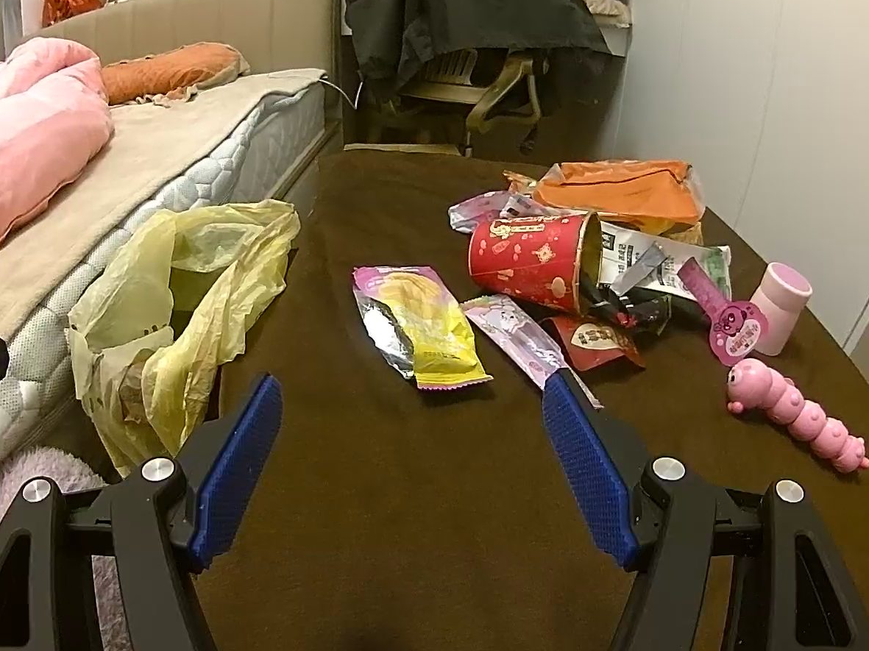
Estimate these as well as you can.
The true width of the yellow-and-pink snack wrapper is 2.2 inches.
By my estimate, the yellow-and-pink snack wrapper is 10.5 inches from the camera.
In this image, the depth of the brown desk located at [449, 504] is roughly 7.6 inches.
